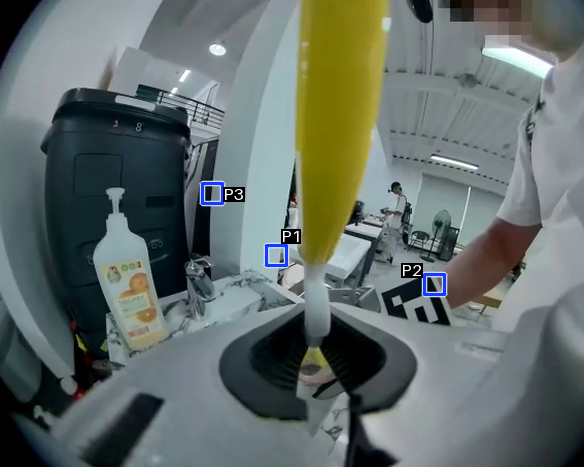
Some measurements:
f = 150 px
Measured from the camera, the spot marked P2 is 0.10 meters away.
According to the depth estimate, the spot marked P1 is 0.66 meters from the camera.
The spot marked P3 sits 0.60 meters from the camera.
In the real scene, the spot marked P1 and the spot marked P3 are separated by 0.37 meters, point to point.
